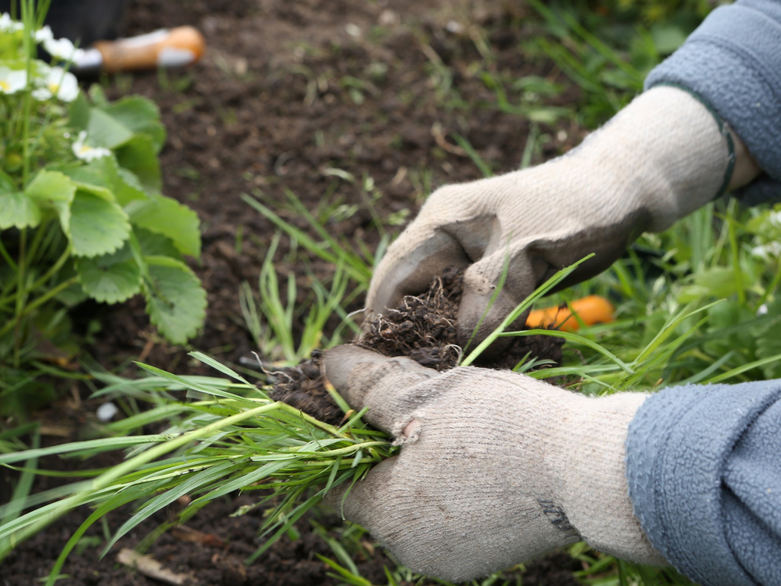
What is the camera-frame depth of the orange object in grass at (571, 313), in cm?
110.2
